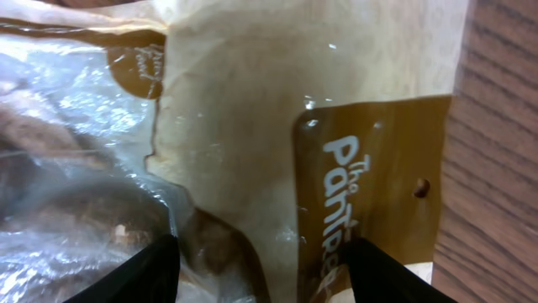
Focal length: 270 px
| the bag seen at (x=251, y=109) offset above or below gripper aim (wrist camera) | up by 1.8 in |
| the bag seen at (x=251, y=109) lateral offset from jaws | left by 0.2 in |
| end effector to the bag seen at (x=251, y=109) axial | 0.6 in |
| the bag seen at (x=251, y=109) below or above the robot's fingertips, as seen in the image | above |
